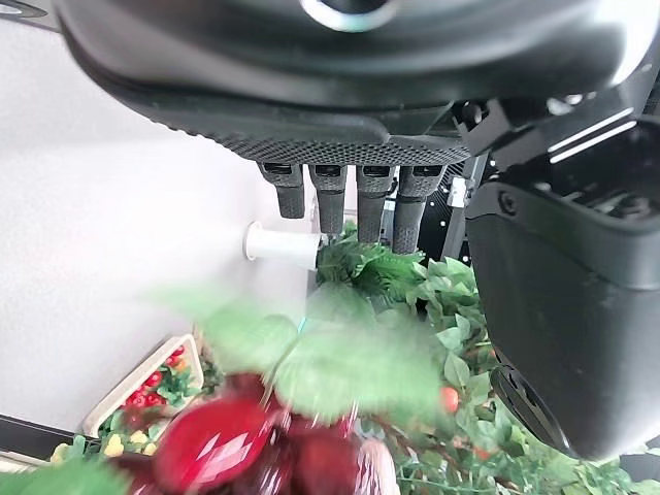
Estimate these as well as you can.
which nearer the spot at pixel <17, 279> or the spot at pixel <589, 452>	the spot at pixel <589, 452>
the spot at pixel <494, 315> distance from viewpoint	0.092 meters
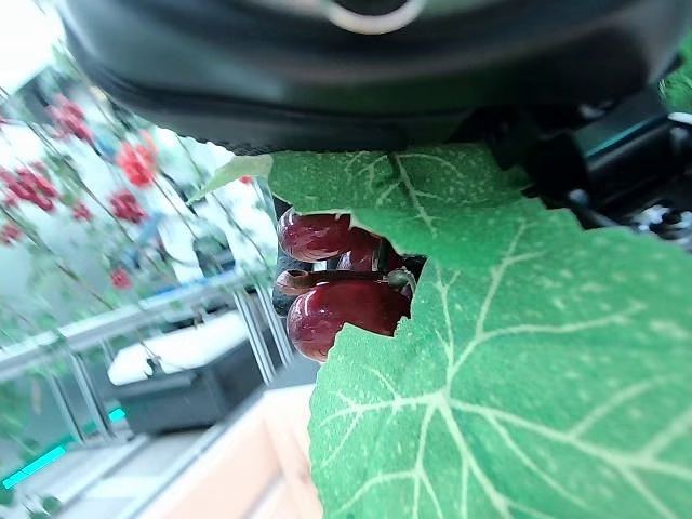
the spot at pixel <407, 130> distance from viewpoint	0.062 meters
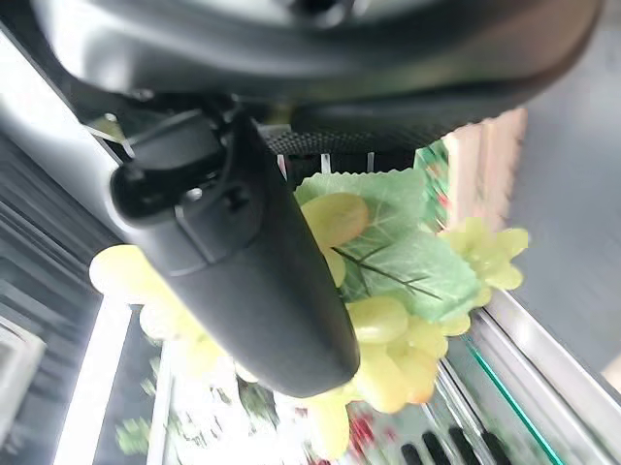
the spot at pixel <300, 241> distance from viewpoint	0.067 meters
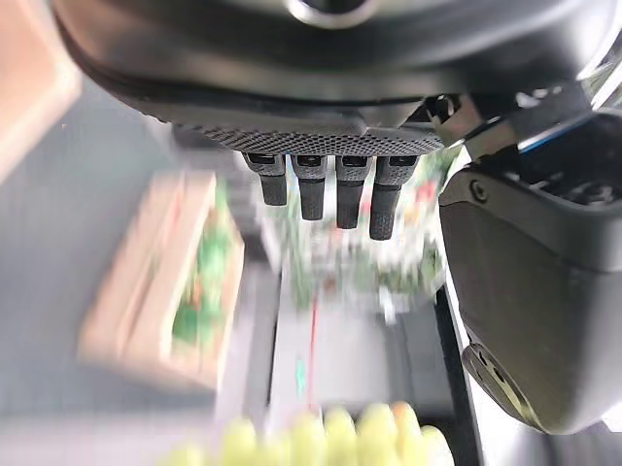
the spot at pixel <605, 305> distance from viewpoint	0.063 meters
